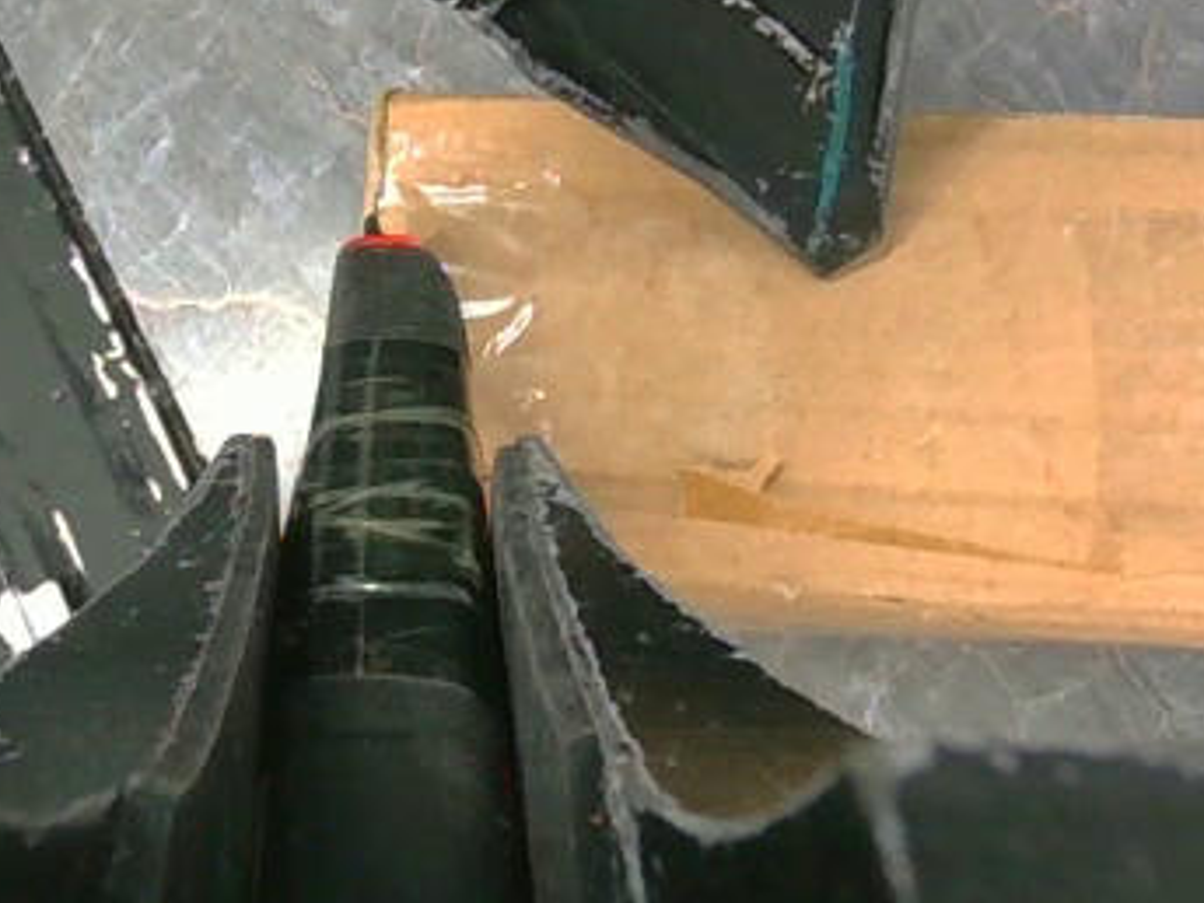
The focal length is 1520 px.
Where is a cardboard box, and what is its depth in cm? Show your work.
Location: (1093, 428)
Edge pixels: (918, 631), (934, 120)
Apparent size = √((934 - 918)² + (631 - 120)²) = 511 px
Actual size ≈ 8.1 cm
Depth = focal length · actual size / apparent size = 1520 · 8.1 / 511 = 24.1 cm
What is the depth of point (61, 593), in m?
0.441
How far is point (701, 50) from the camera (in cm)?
20.5
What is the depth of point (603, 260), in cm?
24.9
